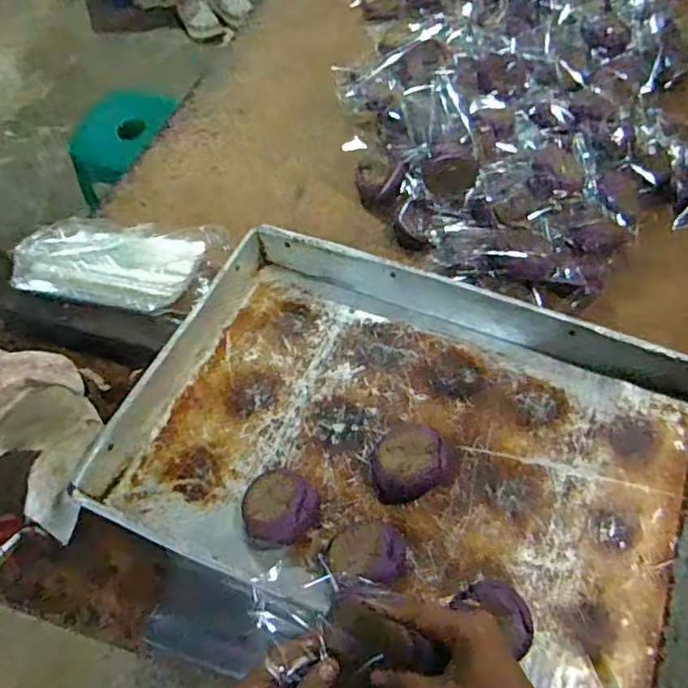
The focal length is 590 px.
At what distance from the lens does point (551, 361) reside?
726 millimetres

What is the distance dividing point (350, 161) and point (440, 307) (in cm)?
38.2

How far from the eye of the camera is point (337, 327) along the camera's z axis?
76.9 centimetres

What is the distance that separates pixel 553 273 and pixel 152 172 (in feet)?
2.164

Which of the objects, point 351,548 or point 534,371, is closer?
point 351,548

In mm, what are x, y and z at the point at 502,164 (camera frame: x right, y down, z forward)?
(231, -260, 866)

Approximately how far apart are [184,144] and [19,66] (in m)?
1.698

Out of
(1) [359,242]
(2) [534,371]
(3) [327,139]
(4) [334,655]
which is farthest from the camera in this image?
(3) [327,139]

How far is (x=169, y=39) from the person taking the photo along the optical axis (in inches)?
94.53

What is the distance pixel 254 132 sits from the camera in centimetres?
107.2

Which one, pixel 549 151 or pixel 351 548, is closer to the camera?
pixel 351 548

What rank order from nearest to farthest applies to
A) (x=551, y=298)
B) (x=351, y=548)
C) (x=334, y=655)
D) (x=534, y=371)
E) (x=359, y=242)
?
(x=334, y=655)
(x=351, y=548)
(x=534, y=371)
(x=551, y=298)
(x=359, y=242)

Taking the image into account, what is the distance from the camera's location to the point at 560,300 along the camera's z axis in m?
0.801

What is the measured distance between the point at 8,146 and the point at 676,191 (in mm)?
2031

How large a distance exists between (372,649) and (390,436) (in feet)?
0.888

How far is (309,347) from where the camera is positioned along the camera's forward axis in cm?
75.6

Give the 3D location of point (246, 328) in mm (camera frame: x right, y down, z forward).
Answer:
(-124, -19, 771)

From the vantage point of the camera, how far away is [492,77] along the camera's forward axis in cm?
96.4

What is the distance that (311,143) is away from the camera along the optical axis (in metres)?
1.059

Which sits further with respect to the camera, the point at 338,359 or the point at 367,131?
the point at 367,131

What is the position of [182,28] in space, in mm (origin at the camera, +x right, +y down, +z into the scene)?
(-607, -1193, 2384)

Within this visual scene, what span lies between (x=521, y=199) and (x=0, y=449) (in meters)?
0.741

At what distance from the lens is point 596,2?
43.92 inches
